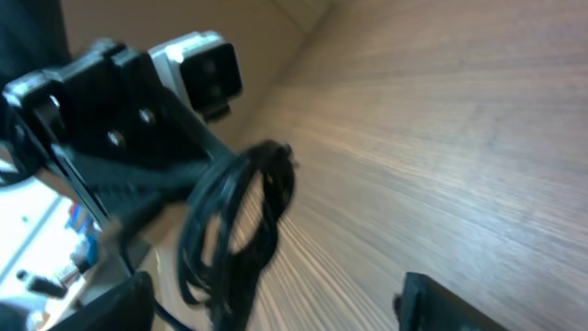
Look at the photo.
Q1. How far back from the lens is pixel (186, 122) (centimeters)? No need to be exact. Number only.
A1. 18

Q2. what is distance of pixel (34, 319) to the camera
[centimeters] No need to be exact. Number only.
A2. 204

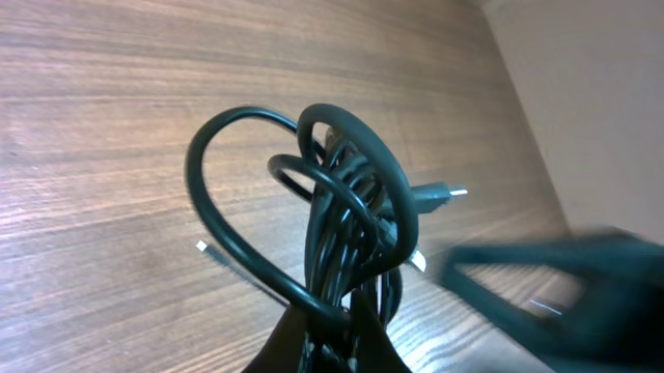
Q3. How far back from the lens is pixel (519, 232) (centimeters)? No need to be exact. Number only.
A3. 63

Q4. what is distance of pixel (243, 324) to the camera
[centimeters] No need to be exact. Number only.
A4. 30

